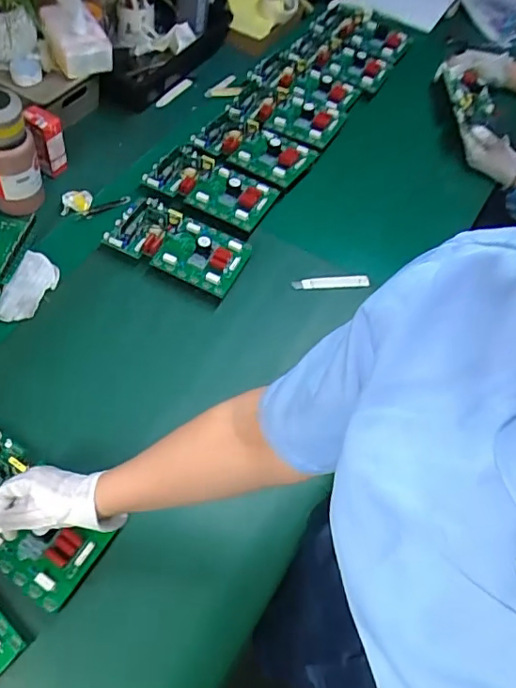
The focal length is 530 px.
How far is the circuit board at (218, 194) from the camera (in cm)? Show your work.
Endpoints: (155, 162), (266, 214)
Actual span ≈ 22.3 cm
Apparent span = sqrt((266 - 155)^2 + (214 - 162)^2) = 123 px
Distance = focal length * actual span / apparent span = 530 * 22.3 / 123 = 96.1 cm
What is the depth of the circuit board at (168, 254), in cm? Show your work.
Endpoints: (119, 216), (238, 276)
Actual span ≈ 22.2 cm
Apparent span = sqrt((238 - 119)^2 + (276 - 216)^2) = 133 px
Distance = focal length * actual span / apparent span = 530 * 22.2 / 133 = 88.5 cm
